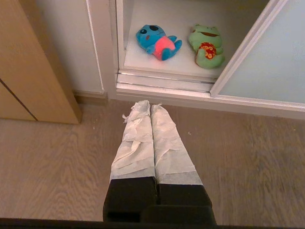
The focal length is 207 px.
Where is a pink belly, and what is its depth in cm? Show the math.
Location: (158, 42)
Edges: (154, 55), (170, 40)
Span in the image = sqrt((170 - 154)**2 + (55 - 40)**2) = 22 px
True span ~ 8.3 cm
Depth = focal length * true span / span in the image = 207 * 8.3 / 22 = 78.1 cm
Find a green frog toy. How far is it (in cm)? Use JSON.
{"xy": [206, 45], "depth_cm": 78.3}
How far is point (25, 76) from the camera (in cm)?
50.9
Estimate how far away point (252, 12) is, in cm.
98.1
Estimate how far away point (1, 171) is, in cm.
72.2
